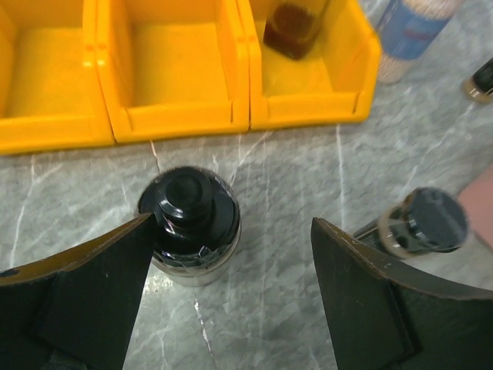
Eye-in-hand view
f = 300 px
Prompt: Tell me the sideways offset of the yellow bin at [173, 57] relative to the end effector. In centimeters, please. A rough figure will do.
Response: Left: 8 cm

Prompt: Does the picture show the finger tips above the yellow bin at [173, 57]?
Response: No

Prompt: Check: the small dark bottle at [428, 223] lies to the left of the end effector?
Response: No

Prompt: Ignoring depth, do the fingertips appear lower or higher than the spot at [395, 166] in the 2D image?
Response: Lower

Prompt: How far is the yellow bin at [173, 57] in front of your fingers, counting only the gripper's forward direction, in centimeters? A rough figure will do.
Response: Around 24 cm

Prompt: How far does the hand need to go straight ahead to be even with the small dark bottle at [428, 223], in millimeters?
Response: Around 17 mm

